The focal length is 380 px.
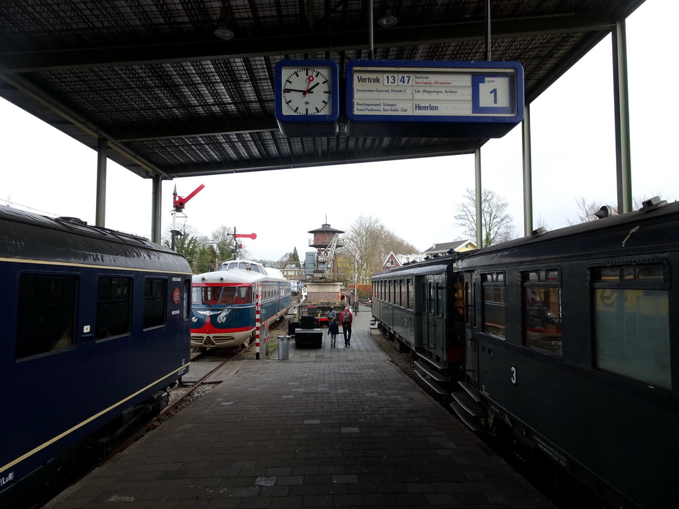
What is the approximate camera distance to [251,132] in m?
11.6

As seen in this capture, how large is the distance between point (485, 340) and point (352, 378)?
174 inches

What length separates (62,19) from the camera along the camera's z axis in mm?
7051

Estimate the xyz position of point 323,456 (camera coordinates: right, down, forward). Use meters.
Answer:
(-0.20, 2.65, 5.02)

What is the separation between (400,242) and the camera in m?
69.3

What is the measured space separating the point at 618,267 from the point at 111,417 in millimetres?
6112

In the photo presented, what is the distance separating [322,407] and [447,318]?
3149 millimetres

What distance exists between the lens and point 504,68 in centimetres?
467

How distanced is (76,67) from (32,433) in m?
7.38

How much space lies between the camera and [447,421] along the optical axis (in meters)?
6.25

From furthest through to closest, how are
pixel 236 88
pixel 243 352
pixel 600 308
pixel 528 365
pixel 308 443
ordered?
pixel 243 352 → pixel 236 88 → pixel 308 443 → pixel 528 365 → pixel 600 308

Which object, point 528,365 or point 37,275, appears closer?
point 37,275

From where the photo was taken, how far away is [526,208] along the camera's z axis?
971 cm

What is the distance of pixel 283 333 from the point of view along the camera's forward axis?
19.9m

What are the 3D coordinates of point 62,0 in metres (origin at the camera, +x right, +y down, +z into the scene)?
(-4.74, -4.35, 6.56)

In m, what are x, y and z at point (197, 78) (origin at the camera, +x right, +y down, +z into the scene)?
(-3.40, -4.21, 9.14)

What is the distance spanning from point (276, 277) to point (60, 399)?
59.5 feet

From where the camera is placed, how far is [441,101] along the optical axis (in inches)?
182

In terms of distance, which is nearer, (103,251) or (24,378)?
(24,378)

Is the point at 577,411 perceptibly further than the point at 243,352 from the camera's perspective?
No

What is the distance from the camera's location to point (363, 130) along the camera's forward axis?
493cm

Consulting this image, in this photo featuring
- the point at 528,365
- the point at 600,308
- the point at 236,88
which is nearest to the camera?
the point at 600,308

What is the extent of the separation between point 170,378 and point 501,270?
6272mm
